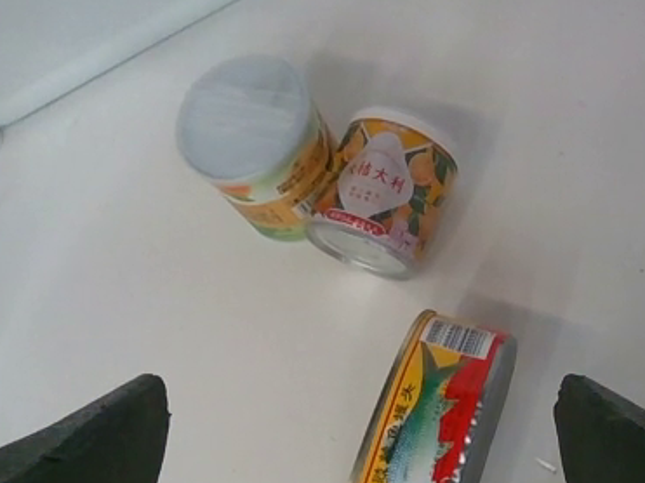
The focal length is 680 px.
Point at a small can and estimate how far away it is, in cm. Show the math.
Position in the image: (252, 132)
Opposite edges: (220, 190), (311, 96)
Size in the image = sqrt((311 - 220)^2 + (190 - 96)^2) = 131 px
True size: about 6.7 cm
Depth = focal length * true size / size in the image = 680 * 6.7 / 131 = 34.8 cm
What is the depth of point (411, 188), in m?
0.35
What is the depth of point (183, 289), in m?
0.43
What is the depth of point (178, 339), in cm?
42.1
